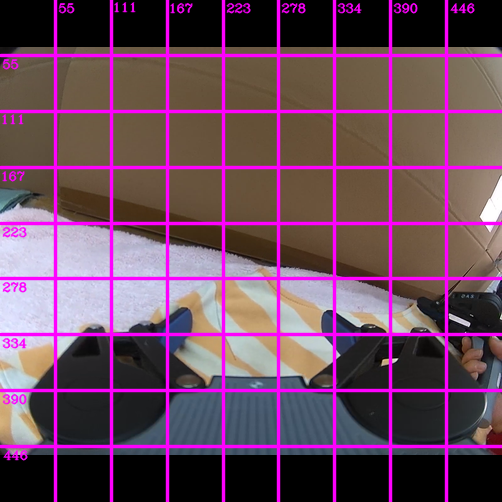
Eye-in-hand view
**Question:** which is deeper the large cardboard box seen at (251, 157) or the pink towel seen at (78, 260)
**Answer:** That would be the large cardboard box.

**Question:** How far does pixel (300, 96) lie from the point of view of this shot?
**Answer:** I'd estimate 16.1 cm.

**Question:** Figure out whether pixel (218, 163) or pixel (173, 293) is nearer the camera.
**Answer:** It looks like pixel (173, 293) is nearer.

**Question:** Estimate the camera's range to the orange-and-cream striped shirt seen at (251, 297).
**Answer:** That's 18.8 cm.

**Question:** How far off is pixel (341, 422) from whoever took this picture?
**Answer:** 4.4 cm from the camera.

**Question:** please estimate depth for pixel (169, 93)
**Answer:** Around 14.9 cm.

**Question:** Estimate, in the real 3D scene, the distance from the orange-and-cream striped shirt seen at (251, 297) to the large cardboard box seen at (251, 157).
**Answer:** My estimate is 12.1 cm.

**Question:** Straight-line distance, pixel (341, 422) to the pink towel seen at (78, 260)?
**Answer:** The distance is about 19.8 cm.

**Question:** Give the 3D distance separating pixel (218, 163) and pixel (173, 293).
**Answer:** They're about 11.8 cm apart.

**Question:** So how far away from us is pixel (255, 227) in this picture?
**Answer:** I'd say 24.5 cm.

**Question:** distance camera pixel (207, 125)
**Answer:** Pixel (207, 125) sits about 17.2 cm away.

